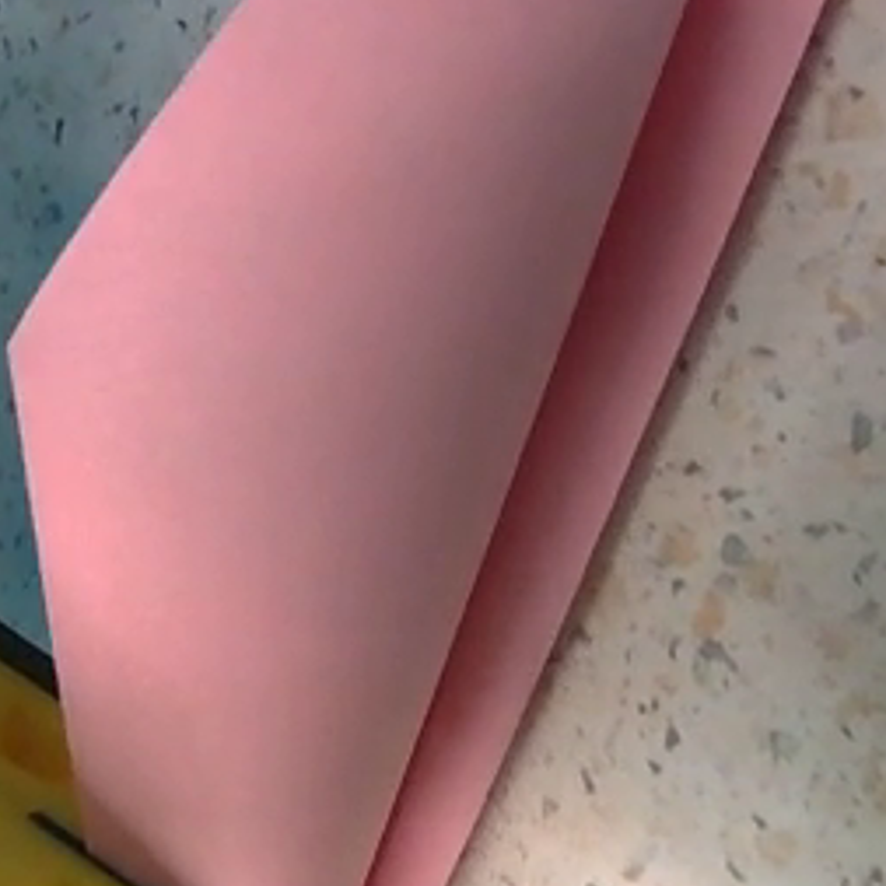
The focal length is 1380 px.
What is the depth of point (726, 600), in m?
0.124
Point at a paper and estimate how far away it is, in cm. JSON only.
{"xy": [386, 278], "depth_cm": 11.0}
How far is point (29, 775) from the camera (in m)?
0.138
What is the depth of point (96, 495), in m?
0.117
